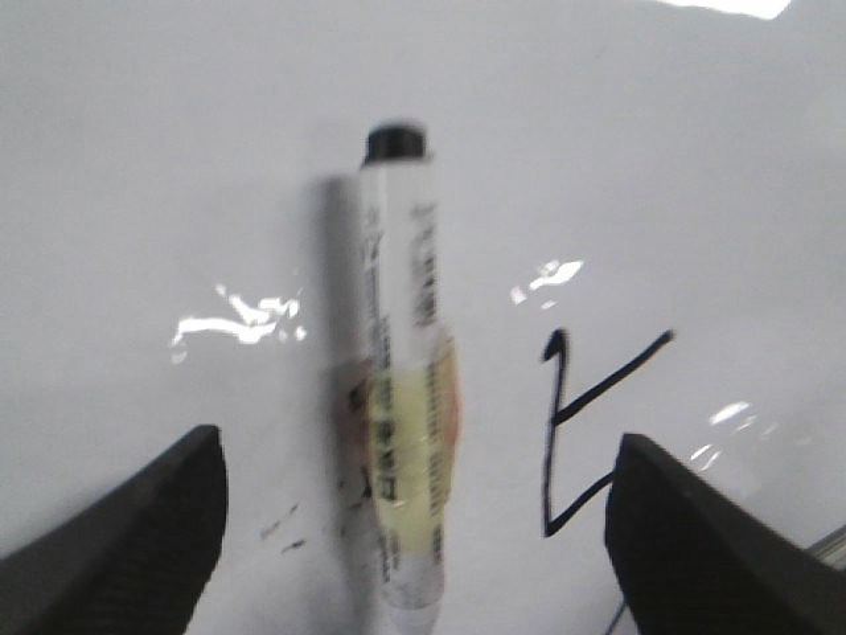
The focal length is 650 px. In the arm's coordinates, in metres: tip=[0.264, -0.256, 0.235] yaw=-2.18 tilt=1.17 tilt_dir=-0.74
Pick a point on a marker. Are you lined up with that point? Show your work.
Marker: at (399, 398)
Going straight down, the gripper lands at: (327, 618)
Error right in the picture ~ -0.002 m
Error up in the picture ~ 0.022 m
Picture right, in the arm's axes = (cos(yaw), sin(yaw)) = (cos(-2.18), sin(-2.18)) = (-0.572, -0.820)
Picture up, in the arm's axes = (-sin(yaw), cos(yaw)) = (0.820, -0.572)
Move = error right * picture right + error up * picture up = -0.002 * (-0.572, -0.820) + 0.022 * (0.820, -0.572) = (0.019, -0.011) m
Goal = tip + move = (0.264, -0.256) + (0.019, -0.011) = (0.283, -0.267) m
Length of the move = sqrt(0.019**2 + (-0.011)**2) = 0.022 m
Lined up (within 0.02 m)? 0.022 >= 0.02, so no
